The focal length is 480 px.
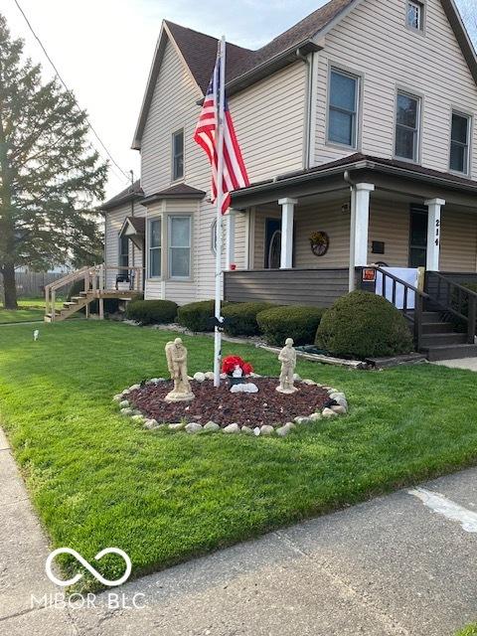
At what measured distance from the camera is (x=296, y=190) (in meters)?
10.6

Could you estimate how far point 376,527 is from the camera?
2.79 meters

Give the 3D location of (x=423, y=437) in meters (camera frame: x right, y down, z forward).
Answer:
(1.59, 1.03, 4.10)

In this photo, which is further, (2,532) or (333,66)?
(333,66)

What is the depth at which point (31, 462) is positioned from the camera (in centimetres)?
362

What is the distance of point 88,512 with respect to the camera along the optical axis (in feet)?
9.09

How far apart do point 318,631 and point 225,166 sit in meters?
4.58

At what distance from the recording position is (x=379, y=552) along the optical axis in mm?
2529

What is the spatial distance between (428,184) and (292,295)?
3771 millimetres

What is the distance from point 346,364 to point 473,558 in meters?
4.99

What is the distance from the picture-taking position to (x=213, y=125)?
5309 mm

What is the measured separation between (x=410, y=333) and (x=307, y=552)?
20.9ft

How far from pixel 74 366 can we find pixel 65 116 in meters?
19.7

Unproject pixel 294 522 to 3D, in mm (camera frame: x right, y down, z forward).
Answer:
(332, 1207, 2826)

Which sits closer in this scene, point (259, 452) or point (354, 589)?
point (354, 589)

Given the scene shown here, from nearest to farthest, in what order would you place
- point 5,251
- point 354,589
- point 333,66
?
point 354,589 → point 333,66 → point 5,251

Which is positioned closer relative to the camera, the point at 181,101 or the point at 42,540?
the point at 42,540

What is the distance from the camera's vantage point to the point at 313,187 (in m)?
10.1

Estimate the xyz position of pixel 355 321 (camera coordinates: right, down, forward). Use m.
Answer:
(1.88, 0.06, 7.68)

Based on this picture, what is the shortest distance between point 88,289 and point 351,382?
41.8 ft

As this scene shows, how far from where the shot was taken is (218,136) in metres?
5.28

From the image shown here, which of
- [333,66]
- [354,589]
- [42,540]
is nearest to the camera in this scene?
[354,589]

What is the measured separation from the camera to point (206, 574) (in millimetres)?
2328
